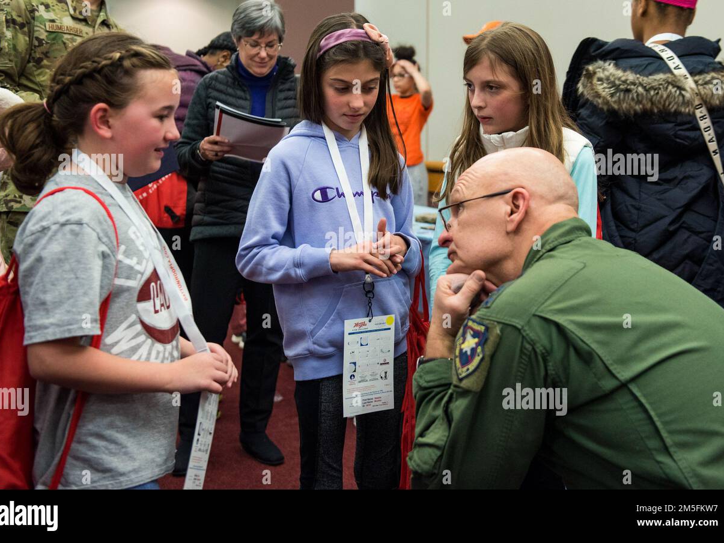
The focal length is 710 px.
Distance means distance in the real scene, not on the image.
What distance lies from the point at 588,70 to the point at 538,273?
5.44 feet

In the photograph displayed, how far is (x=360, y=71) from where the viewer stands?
2033 millimetres

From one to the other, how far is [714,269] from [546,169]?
149 centimetres

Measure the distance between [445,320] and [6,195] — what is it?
5.97 ft

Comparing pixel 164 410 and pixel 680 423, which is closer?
pixel 680 423

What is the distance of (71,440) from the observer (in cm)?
135

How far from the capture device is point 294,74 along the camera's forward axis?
3.29 m

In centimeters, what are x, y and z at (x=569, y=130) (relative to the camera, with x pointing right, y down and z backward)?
(59, -40, -201)

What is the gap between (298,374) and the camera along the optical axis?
80.8 inches

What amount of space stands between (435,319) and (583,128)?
1.45m

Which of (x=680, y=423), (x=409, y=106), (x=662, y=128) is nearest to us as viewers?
(x=680, y=423)

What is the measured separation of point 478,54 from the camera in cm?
201

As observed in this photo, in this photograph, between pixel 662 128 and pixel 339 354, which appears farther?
pixel 662 128

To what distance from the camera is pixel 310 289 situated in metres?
2.04

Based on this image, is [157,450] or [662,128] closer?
[157,450]

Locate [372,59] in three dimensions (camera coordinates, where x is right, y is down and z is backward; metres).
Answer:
(0.03, -0.62, -2.06)

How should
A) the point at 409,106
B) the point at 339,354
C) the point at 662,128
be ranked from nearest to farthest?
the point at 339,354 → the point at 662,128 → the point at 409,106

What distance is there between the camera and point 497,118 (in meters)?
2.03

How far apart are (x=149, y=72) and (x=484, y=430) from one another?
0.98m

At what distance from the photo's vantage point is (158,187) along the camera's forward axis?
11.0 feet

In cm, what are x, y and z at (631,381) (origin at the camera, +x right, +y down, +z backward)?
(46, 19, -120)

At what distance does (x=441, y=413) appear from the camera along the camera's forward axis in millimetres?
1341

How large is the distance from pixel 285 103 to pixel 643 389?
236 centimetres
